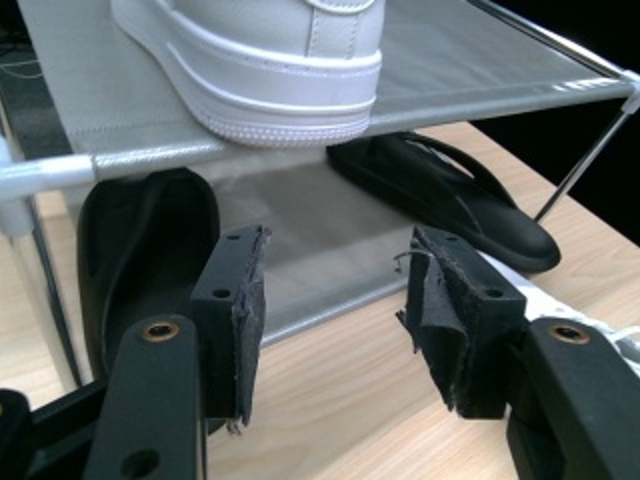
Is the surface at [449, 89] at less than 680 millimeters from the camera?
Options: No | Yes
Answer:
Yes
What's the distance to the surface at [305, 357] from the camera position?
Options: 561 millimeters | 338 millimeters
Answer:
338 millimeters
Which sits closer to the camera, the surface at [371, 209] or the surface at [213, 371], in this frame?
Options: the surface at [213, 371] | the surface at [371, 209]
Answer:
the surface at [213, 371]
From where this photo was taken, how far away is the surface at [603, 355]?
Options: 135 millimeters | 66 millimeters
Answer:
66 millimeters
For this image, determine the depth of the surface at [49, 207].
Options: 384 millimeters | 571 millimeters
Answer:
384 millimeters
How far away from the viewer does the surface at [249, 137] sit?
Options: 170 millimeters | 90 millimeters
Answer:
170 millimeters
